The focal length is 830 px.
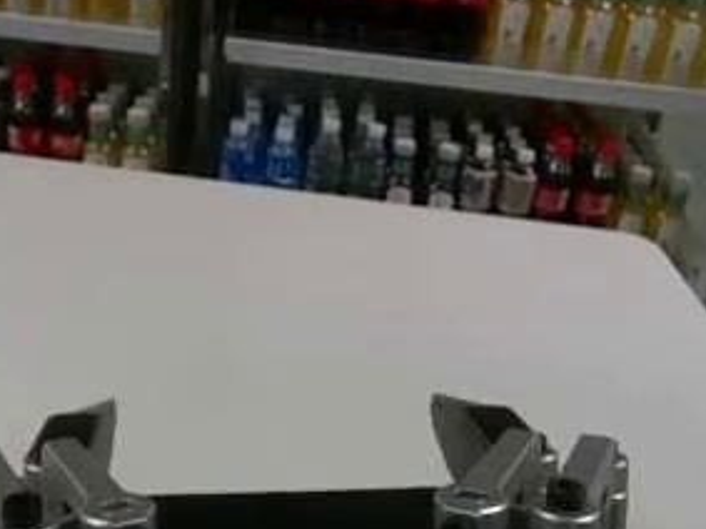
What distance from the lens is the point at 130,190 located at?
653 mm

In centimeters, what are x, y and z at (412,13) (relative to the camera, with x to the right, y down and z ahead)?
(9.8, -42.6, 143.6)

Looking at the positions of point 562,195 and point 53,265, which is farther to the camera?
point 562,195

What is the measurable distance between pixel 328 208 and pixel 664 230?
1.088 metres

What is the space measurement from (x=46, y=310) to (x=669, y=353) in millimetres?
399

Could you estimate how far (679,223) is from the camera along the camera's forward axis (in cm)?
157.8

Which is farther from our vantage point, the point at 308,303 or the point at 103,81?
the point at 103,81

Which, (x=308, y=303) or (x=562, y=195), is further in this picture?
(x=562, y=195)

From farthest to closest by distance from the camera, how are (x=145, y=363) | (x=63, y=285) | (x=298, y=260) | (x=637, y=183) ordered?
1. (x=637, y=183)
2. (x=298, y=260)
3. (x=63, y=285)
4. (x=145, y=363)

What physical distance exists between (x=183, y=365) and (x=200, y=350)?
1.8cm

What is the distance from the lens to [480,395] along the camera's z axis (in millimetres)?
480

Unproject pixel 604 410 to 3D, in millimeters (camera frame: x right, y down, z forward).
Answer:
(144, 84, 483)

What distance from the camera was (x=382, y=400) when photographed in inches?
18.17

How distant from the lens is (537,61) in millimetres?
1460

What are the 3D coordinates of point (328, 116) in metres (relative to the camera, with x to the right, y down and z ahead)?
(-0.049, -0.271, 1.528)

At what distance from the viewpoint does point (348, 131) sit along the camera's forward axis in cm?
160.1

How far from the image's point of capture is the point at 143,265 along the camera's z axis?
55.3 centimetres

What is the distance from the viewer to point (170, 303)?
516 mm

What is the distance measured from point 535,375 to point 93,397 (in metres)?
0.258

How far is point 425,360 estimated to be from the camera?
50.4 centimetres

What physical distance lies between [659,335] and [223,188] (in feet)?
1.148

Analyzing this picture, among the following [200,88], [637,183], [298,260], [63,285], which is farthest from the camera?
[637,183]

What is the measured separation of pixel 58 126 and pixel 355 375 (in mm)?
1165
